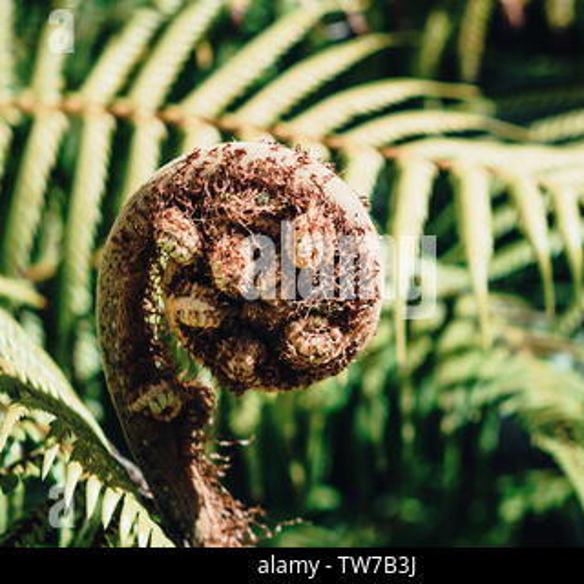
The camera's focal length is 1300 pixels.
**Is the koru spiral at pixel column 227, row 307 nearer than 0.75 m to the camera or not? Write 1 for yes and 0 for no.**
1

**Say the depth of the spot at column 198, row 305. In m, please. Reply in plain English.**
Estimated at 0.328 m.

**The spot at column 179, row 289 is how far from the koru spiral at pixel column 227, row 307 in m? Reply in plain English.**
My estimate is 0.013 m.

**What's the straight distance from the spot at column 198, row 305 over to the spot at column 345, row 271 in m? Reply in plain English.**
About 0.039 m.

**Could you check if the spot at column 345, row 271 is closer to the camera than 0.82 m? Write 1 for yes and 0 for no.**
1

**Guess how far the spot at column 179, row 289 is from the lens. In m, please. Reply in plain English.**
0.332 m, roughly.

